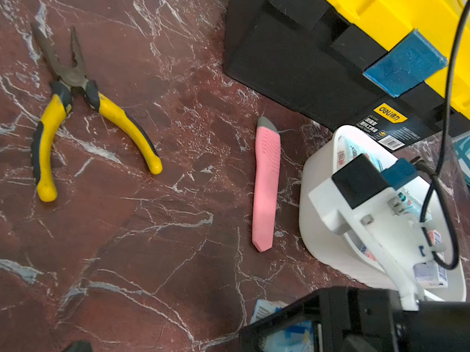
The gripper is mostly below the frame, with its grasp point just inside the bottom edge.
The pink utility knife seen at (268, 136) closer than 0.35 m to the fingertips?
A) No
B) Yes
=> B)
